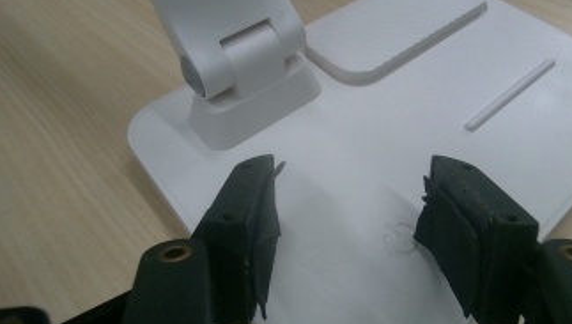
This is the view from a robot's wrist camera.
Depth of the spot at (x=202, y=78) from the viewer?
Maybe 4.4 inches.

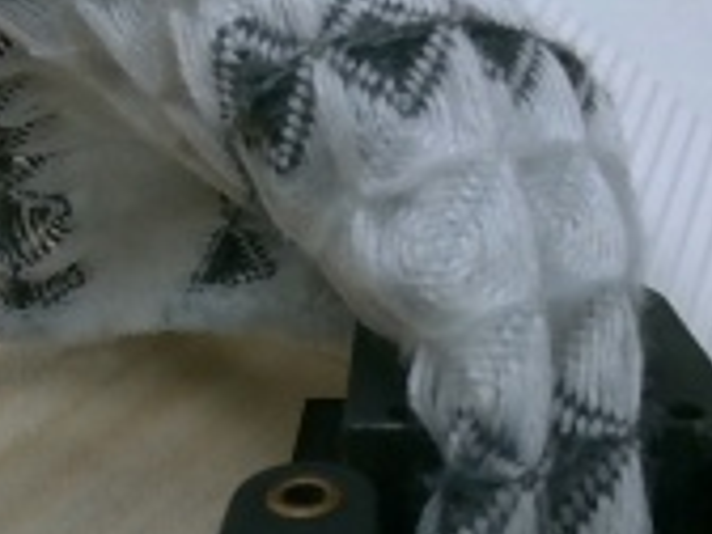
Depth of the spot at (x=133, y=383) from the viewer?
Maybe 5.5 inches.

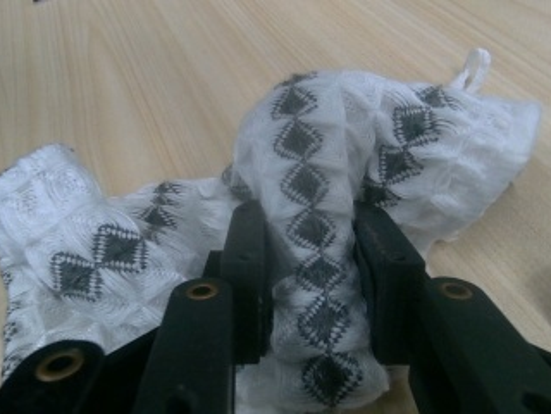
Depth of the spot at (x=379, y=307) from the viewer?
Maybe 2.8 inches.

